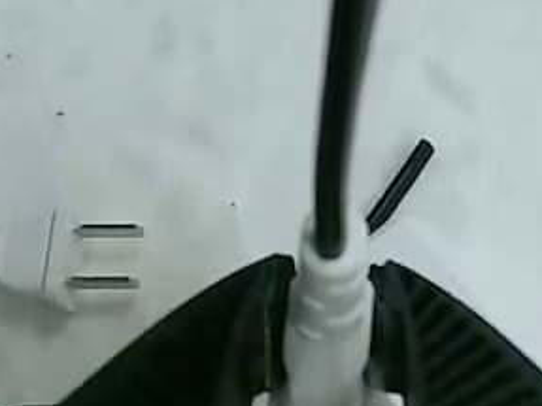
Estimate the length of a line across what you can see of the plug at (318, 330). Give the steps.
Real span ≈ 1.3 cm
Opposite edges: (286, 326), (371, 338)
Span in the image = √((371 − 286)² + (338 − 326)²) = 86 px
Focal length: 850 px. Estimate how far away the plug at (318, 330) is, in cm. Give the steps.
Distance from the camera = focal length × real span / span in the image = 850 × 1.3 / 86 = 12.8 cm
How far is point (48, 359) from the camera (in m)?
0.193
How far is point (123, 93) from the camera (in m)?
0.221
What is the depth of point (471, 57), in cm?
21.4
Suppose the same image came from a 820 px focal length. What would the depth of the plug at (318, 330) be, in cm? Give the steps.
Distance from the camera = focal length × real span / span in the image = 820 × 1.3 / 86 = 12.4 cm
